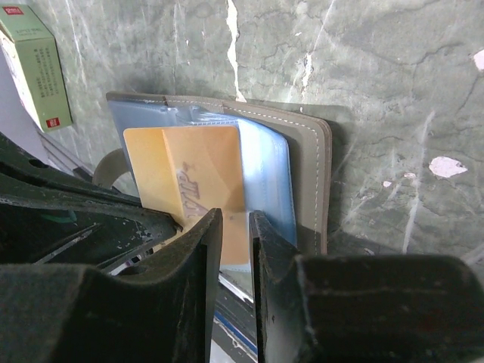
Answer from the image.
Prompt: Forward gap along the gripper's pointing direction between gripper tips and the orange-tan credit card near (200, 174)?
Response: roughly 11 millimeters

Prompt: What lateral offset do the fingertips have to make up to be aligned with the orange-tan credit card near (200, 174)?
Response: 20 millimeters left

